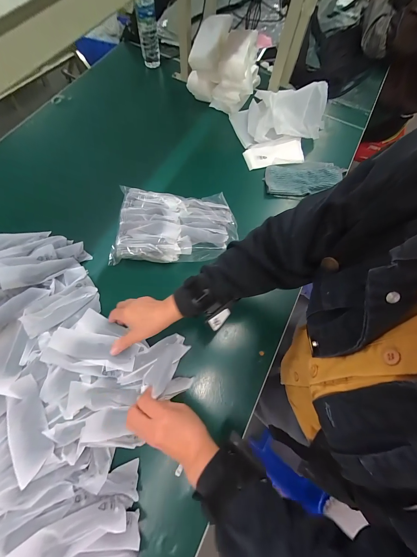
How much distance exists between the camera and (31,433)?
0.37m

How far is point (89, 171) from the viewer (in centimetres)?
105.0

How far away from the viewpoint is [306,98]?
689 millimetres

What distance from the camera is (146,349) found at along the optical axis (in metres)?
0.49

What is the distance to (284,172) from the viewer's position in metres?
0.72

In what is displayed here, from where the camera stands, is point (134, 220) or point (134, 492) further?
point (134, 220)

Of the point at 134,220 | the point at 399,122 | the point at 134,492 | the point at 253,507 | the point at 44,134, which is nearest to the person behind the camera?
the point at 253,507

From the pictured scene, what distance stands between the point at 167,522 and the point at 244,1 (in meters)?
1.82

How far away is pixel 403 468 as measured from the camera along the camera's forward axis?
15.5cm

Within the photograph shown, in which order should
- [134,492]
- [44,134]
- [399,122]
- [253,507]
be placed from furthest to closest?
[399,122], [44,134], [134,492], [253,507]

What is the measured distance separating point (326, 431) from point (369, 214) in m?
0.21

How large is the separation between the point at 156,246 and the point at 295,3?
69.1 centimetres

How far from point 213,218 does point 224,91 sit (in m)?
0.46

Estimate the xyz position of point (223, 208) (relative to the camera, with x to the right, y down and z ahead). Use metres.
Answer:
(0.040, -0.185, 0.618)

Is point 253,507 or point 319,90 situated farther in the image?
point 319,90

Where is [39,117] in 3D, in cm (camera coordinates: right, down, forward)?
(-59.6, -56.5, 81.5)

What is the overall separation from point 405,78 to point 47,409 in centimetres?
158.6

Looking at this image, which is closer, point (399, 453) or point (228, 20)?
point (399, 453)

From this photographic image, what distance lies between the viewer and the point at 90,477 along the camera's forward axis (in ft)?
1.34

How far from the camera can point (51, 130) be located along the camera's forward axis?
2.829 feet

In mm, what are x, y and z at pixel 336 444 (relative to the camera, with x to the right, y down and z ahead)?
(120, 156, 217)

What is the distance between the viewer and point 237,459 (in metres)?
0.33

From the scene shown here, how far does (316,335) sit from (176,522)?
1.438 ft
